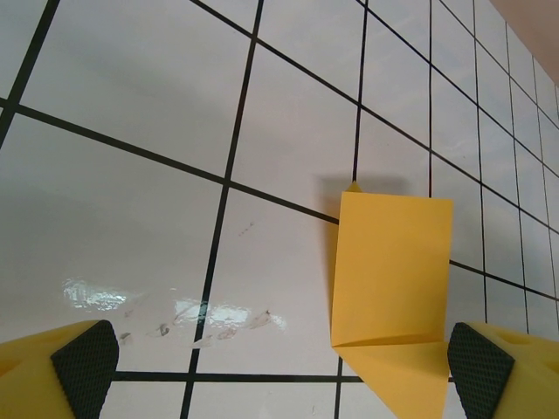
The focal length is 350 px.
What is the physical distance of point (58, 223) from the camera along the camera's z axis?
0.14 m

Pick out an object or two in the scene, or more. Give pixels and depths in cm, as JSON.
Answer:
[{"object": "paper", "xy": [389, 271], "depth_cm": 22.8}]

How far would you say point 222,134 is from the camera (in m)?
0.20

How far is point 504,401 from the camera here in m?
0.07

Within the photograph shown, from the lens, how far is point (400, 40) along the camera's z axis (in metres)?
0.33

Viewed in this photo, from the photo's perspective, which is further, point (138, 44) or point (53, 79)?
point (138, 44)

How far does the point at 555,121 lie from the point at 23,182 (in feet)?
2.47

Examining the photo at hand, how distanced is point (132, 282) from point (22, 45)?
0.11 m

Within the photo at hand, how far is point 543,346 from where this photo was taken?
0.07m

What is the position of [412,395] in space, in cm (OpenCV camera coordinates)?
(9.1, 12.4, 23.1)

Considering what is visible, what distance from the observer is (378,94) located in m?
0.29

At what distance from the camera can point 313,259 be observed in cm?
22.0

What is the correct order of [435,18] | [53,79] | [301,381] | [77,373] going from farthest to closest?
[435,18], [301,381], [53,79], [77,373]

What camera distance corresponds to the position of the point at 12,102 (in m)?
0.14

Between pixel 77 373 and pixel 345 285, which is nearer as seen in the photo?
pixel 77 373

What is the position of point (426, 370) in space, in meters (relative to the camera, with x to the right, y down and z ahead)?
(0.099, 0.106, 0.229)

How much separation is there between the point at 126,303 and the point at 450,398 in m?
0.27

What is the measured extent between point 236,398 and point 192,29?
202 millimetres
